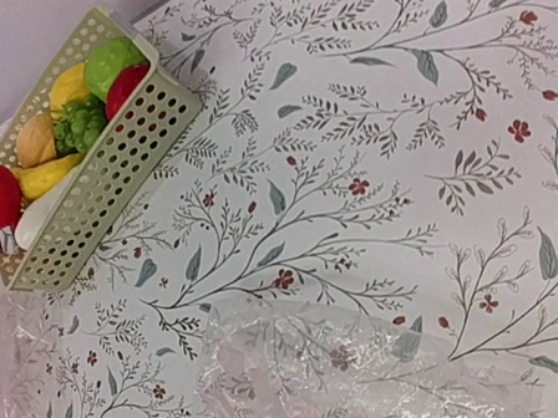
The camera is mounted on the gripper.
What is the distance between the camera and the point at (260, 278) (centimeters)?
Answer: 33.4
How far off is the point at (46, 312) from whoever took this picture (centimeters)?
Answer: 46.2
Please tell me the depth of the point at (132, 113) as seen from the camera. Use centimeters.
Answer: 35.8
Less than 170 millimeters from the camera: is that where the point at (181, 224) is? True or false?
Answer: False.
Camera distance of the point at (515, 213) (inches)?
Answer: 10.1
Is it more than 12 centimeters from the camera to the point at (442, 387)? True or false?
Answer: True.
